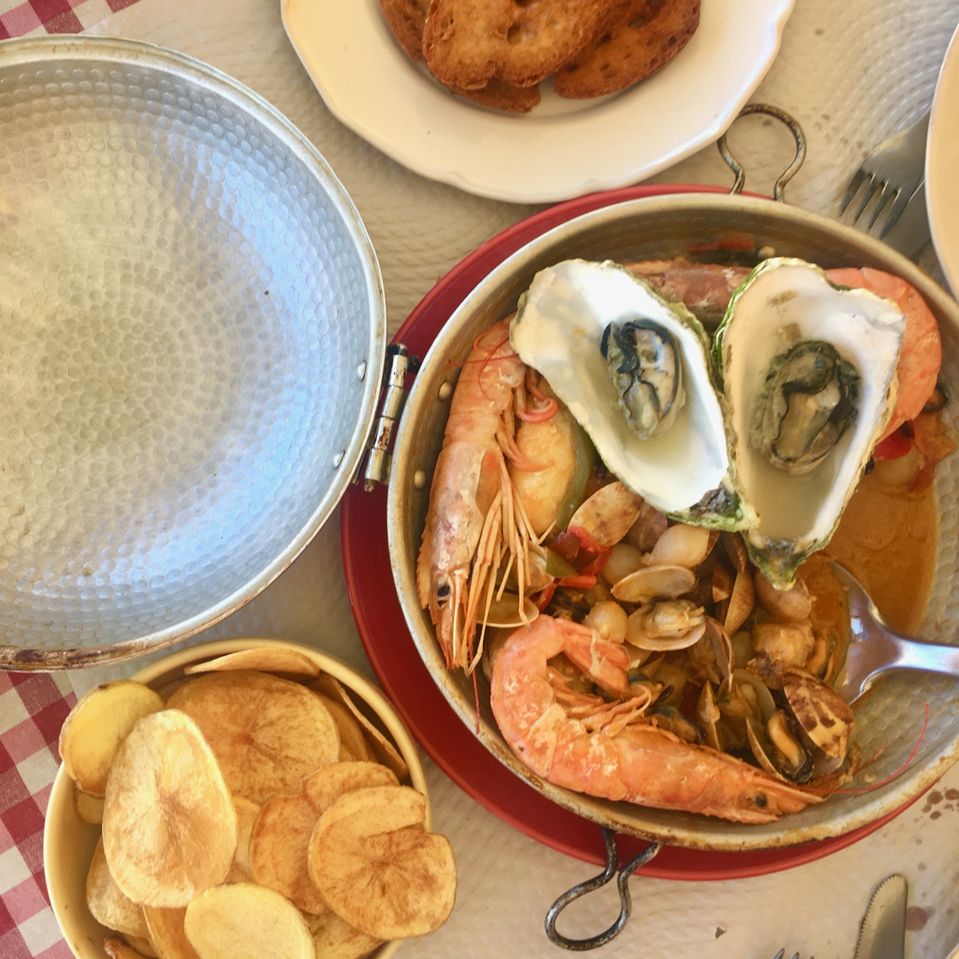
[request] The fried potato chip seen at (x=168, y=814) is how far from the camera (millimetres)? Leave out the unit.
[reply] 354
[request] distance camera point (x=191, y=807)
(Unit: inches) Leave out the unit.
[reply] 13.8
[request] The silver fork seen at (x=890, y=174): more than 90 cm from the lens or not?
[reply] Nope.
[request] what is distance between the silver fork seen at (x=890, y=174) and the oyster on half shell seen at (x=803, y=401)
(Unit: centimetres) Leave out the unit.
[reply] 10.7
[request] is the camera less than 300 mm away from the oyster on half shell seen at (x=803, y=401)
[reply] Nope.
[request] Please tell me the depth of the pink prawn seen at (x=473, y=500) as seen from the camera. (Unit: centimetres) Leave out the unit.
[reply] 37.4
